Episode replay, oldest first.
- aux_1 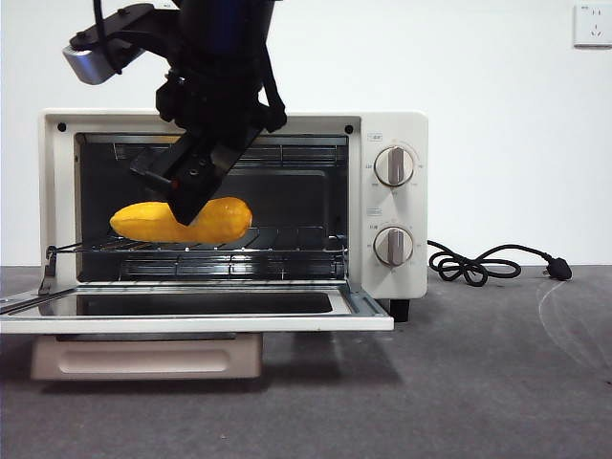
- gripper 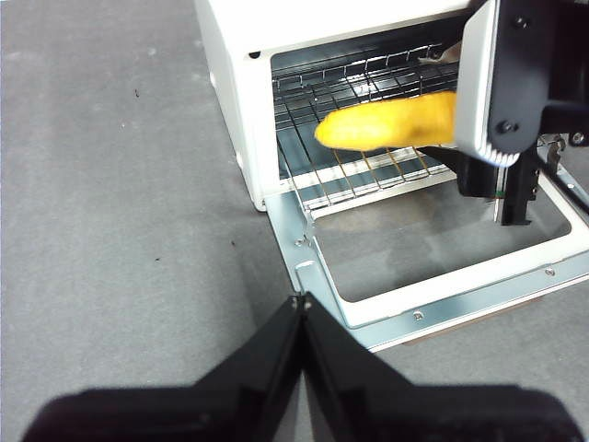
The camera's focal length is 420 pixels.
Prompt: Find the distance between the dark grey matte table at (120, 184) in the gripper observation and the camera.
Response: 446mm.

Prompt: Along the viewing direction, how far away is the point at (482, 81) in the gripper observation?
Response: 196mm.

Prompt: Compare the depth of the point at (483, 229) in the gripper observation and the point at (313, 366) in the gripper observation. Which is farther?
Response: The point at (483, 229) in the gripper observation.

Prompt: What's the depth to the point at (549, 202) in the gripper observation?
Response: 429mm.

